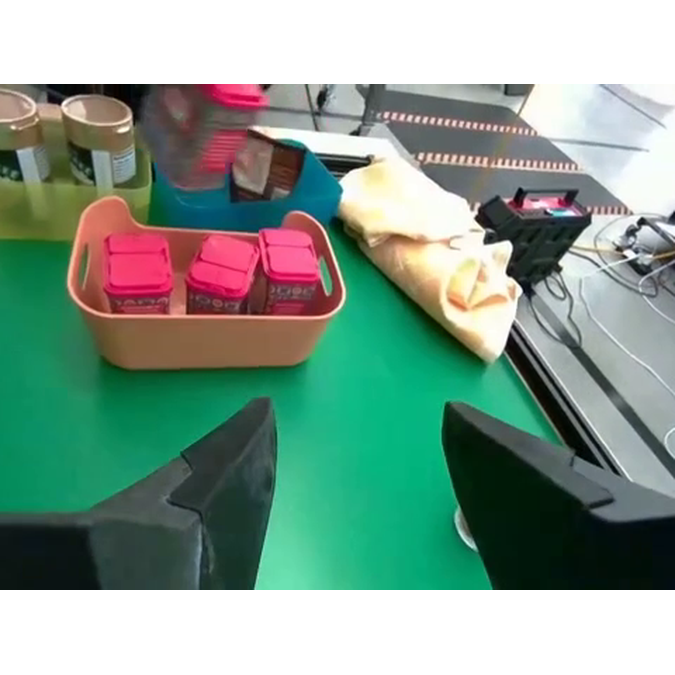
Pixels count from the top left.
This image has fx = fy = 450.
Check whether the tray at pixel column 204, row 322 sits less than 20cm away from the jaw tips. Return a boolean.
false

